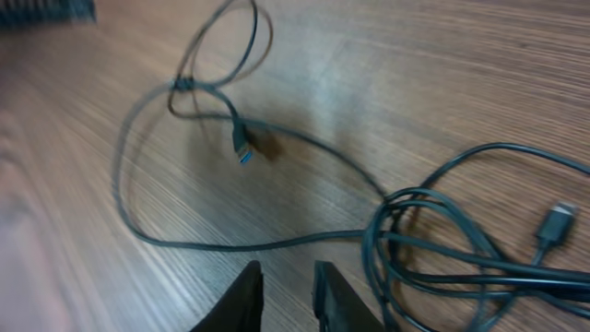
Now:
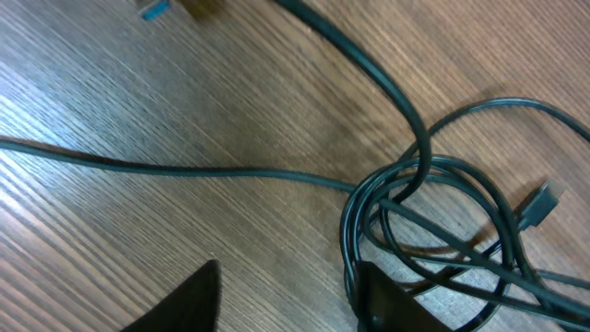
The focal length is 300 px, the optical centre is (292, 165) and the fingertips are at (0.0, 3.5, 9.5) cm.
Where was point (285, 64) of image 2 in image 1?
[318, 169]
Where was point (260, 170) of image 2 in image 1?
[310, 236]
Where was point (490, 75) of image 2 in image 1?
[458, 138]
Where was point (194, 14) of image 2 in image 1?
[269, 156]
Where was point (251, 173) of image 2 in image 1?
[304, 240]
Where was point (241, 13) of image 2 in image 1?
[291, 150]
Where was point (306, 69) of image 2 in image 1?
[330, 169]
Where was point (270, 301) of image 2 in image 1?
out of view
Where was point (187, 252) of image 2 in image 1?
[270, 309]
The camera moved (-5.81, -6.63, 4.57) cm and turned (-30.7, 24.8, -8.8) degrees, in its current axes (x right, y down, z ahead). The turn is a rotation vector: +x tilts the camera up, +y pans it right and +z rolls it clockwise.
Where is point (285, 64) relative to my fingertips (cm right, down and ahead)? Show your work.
Match in image 1: (318, 169)
Lens distortion: small
With the camera's turn undone = (318, 169) rotated by (30.7, -24.8, 8.8) degrees = (188, -23)
Disparity in x = 188 − 285 = -97 px
Pixels from centre = 188 − 292 = -104 px
Depth = (focal length × move right − pixels from centre × move ahead) / disparity = (300 × (-5.81) − (-104) × 4.57) / (-97) = (-1743 − (-475.28)) / (-97) = -1267.72 / (-97) = 13.1 cm
Right of the camera = (x − centre x) × depth / focal length = (285 − 292) × 13.1 / 300 = -0.3 cm
Down from the camera = (y − centre y) × depth / focal length = (64 − 165) × 13.1 / 300 = -4.4 cm
Offset = (right, down, depth) − fingertips = (-0.3, -4.4, 13.1) − (0.0, 3.5, 9.5) = (-0.3, -7.9, 3.6) cm
Between the fingers? no
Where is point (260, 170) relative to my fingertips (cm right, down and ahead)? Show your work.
Match in image 1: (310, 236)
Lens distortion: small
With the camera's turn undone = (310, 236) rotated by (30.7, -24.8, 8.8) degrees = (172, 59)
Disparity in y = 59 − 170 = -111 px
Pixels from centre = 59 − 165 = -106 px
Depth = (focal length × move down − pixels from centre × move ahead) / disparity = (300 × (-6.63) − (-106) × 4.57) / (-111) = (-1989 − (-484.42)) / (-111) = -1504.58 / (-111) = 13.6 cm
Right of the camera = (x − centre x) × depth / focal length = (260 − 292) × 13.6 / 300 = -1.5 cm
Down from the camera = (y − centre y) × depth / focal length = (170 − 165) × 13.6 / 300 = 0.2 cm
Offset = (right, down, depth) − fingertips = (-1.5, 0.2, 13.6) − (0.0, 3.5, 9.5) = (-1.5, -3.3, 4.1) cm
Between the fingers? no
